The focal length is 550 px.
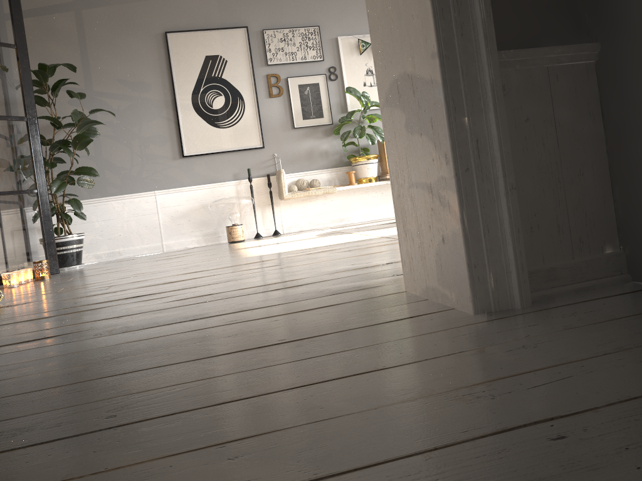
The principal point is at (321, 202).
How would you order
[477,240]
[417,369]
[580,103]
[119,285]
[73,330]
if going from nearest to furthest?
1. [417,369]
2. [477,240]
3. [580,103]
4. [73,330]
5. [119,285]

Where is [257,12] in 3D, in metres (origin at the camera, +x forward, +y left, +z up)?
(5.63, 0.64, 1.93)

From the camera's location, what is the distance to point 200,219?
17.9 ft

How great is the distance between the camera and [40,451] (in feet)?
2.68

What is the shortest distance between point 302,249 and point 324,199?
2224 mm

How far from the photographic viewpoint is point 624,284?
4.45ft

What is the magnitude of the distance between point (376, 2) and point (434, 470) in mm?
1290

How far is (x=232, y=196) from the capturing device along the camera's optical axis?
553 cm

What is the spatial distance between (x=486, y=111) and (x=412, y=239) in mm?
442

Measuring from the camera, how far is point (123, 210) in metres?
5.30

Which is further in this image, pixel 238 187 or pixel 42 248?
pixel 238 187

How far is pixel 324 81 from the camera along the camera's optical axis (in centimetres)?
574

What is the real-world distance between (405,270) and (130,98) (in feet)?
14.5

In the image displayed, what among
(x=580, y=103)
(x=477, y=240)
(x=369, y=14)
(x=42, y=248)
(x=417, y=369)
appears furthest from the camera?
(x=42, y=248)

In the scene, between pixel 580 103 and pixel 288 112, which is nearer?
pixel 580 103

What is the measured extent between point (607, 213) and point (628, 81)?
32cm

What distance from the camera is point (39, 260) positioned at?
417 cm

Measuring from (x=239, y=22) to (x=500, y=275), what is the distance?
491 cm

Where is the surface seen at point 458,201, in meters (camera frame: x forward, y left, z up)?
(1.25, -0.31, 0.00)

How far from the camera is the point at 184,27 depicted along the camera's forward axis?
546cm

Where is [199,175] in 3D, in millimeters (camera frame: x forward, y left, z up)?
(5466, 1195, 272)

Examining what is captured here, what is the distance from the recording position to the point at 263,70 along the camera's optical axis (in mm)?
5628

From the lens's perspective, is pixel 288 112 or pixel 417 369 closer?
pixel 417 369
